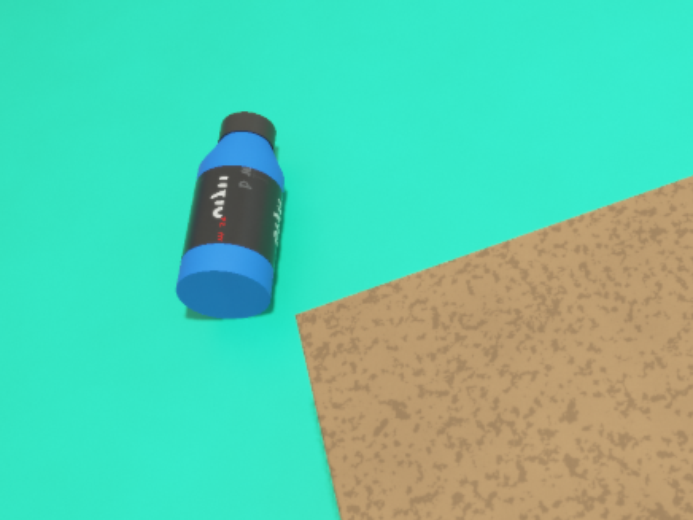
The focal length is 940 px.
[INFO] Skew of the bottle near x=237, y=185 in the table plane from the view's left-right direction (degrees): 87
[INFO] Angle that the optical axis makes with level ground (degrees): 53
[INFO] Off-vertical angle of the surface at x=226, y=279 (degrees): 1
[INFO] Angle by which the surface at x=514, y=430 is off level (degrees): 0
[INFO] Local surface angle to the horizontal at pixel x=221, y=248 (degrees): 15
